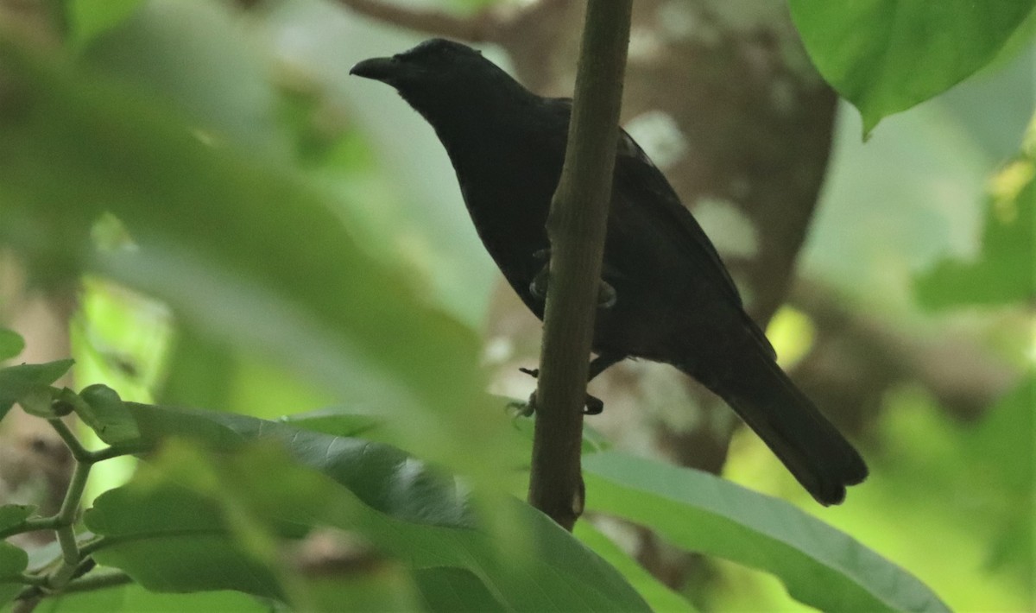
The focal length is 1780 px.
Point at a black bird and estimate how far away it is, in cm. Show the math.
Pixel: (636, 250)
Opposite edges: (404, 52), (855, 483)
Span in pixels = √((855 - 404)² + (483 - 52)²) = 624 px
Physical span ≈ 21.0 cm
Depth = focal length · physical span / span in pixels = 1780 · 21.0 / 624 = 59.9 cm
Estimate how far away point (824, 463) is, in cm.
60.6
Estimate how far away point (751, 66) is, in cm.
70.6
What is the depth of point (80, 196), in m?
0.27
